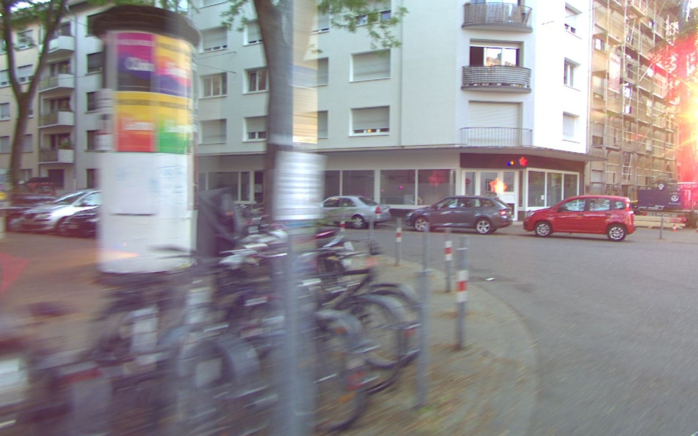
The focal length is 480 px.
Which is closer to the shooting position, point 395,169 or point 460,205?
point 460,205

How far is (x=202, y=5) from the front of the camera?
4.75ft

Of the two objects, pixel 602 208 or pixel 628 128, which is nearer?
pixel 602 208

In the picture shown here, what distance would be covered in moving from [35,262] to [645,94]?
124ft

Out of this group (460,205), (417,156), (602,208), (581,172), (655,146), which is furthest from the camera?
(655,146)

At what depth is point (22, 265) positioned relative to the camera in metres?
8.12

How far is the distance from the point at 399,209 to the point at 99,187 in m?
18.4

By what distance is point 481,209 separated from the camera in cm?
1875

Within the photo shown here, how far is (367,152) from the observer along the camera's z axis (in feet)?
79.0

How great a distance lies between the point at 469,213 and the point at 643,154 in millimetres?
21217

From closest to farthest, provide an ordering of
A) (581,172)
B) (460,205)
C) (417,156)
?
(460,205) → (417,156) → (581,172)

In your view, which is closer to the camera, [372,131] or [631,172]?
[372,131]

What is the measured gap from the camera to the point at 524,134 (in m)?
22.9

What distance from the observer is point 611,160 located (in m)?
29.8

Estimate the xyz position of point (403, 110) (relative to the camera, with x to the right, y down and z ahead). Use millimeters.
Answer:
(2638, -5064, 23384)

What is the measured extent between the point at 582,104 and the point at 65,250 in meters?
25.8

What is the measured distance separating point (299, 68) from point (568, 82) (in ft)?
87.2

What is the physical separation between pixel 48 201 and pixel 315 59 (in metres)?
17.5

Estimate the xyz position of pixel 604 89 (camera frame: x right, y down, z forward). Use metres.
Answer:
(15.29, -7.44, 29.56)

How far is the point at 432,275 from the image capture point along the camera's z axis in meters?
9.16

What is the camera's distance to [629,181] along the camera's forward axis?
29.7 metres

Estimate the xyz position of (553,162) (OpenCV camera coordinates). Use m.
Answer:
(10.35, -2.75, 24.93)

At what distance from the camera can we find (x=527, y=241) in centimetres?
1534
